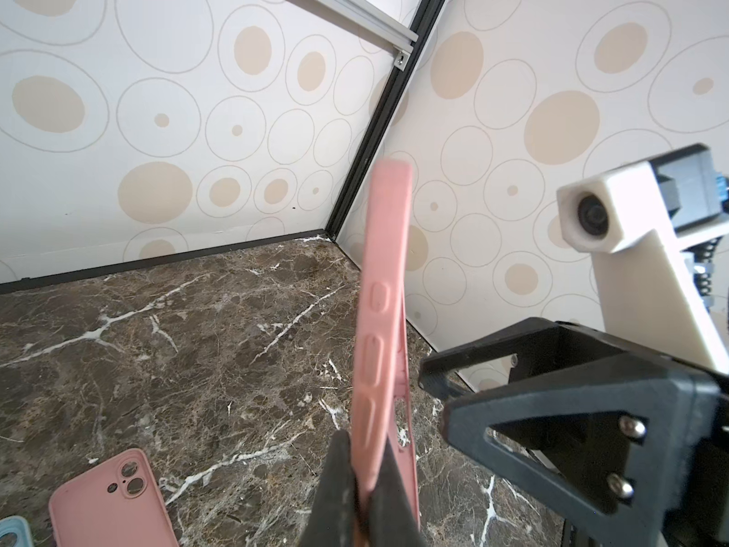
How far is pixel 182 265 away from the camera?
20.58 inches

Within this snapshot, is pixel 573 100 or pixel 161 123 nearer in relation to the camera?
pixel 161 123

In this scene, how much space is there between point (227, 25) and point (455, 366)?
0.48 metres

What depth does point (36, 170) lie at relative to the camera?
0.36m

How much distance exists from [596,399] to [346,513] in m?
0.10

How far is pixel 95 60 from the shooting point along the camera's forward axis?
333 mm

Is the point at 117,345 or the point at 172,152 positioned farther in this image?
the point at 172,152

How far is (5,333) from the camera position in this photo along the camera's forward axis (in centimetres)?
34.4

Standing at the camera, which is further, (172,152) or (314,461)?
(172,152)

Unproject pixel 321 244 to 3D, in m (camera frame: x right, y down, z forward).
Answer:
(-0.105, -0.067, 0.747)

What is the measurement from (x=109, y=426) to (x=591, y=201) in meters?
0.47

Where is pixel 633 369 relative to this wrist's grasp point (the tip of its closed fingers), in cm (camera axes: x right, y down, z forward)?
(10.1, -1.8, 2.0)

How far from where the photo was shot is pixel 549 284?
1.872 ft

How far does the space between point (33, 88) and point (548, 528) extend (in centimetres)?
86.2

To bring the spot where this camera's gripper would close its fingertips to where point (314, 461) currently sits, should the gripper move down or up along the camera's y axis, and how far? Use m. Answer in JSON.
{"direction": "down", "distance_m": 0.179}

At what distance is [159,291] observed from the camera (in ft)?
1.54

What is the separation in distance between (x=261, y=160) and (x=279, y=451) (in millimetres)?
458

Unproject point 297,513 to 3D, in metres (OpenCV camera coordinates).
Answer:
(-0.078, 0.259, 0.352)

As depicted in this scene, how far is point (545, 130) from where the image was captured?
52.8cm

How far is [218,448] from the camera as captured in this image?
361 mm

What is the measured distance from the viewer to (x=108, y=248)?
47.4 centimetres

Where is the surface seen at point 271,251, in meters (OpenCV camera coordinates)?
(-0.199, -0.044, 0.650)

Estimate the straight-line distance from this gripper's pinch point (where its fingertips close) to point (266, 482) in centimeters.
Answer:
34.0

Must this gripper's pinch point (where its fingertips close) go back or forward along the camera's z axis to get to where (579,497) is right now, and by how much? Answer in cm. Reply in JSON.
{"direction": "forward", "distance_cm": 2.1}

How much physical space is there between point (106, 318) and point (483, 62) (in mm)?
721

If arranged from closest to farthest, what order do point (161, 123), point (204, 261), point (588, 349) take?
point (588, 349)
point (161, 123)
point (204, 261)

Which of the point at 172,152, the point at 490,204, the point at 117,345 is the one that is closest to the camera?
the point at 117,345
